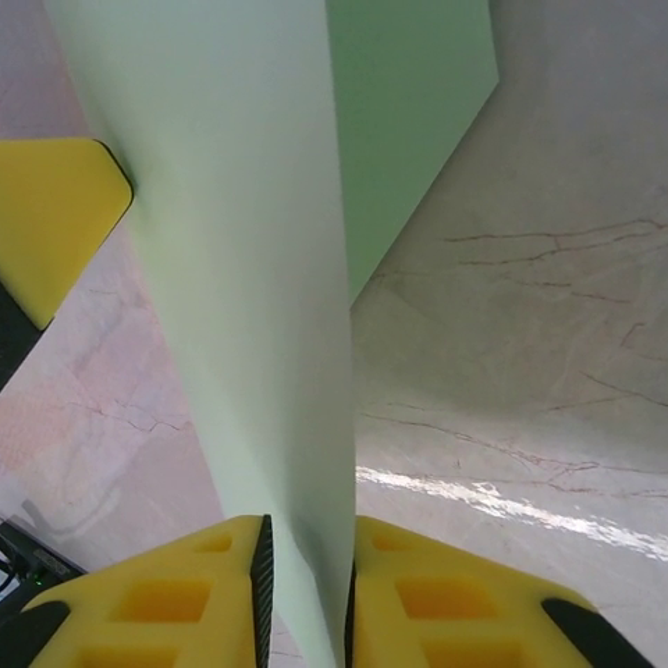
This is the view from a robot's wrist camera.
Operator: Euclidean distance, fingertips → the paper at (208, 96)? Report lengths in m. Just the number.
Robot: 0.08
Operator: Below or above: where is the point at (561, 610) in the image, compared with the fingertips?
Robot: below
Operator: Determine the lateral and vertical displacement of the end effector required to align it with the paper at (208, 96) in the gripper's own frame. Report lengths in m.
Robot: left 0.02 / up 0.07
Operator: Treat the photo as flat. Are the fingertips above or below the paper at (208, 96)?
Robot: below
